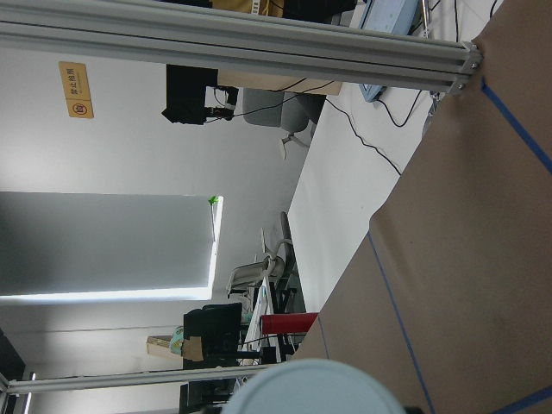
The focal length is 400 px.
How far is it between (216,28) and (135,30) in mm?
88

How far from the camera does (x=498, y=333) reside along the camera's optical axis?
509mm

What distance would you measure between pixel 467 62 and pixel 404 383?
542mm

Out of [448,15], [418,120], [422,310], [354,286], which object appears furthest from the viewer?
[354,286]

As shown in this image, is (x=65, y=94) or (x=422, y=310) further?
(x=65, y=94)

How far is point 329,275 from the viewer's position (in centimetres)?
135.4

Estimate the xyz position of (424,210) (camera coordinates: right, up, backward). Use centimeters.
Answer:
(24.5, -0.7, -66.2)

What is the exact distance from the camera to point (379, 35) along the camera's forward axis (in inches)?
19.70

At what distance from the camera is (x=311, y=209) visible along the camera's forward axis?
1.543m

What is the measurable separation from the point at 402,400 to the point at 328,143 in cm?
87.7

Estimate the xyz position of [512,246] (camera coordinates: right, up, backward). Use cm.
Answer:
(28.9, -5.0, -48.8)

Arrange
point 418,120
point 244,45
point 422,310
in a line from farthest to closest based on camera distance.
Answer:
point 418,120 > point 422,310 > point 244,45

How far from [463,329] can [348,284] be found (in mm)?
403

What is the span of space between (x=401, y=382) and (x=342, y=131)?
77.4cm

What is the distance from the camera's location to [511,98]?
0.493 meters

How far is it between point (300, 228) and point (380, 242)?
0.893 m

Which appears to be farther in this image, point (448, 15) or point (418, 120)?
point (418, 120)

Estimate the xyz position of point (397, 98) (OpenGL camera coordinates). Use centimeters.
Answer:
(28.6, 25.5, -94.9)

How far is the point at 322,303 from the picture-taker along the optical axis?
1.421m

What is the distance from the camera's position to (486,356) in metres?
0.527

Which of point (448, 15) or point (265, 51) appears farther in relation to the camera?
point (448, 15)

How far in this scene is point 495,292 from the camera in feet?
1.688

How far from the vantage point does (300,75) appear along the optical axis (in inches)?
20.13
